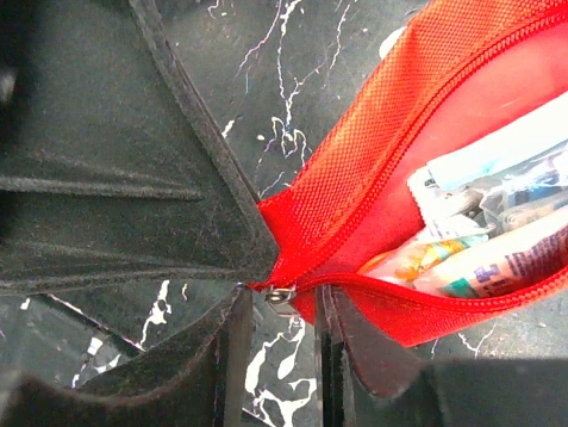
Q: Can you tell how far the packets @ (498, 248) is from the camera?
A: 5.4 inches.
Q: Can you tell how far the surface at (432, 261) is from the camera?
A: 5.8 inches.
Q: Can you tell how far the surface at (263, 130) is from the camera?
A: 9.6 inches.
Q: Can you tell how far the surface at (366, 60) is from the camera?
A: 9.0 inches.
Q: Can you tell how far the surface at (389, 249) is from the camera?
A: 6.4 inches.
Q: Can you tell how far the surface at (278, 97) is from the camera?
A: 9.5 inches.
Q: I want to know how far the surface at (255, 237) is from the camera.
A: 5.0 inches.
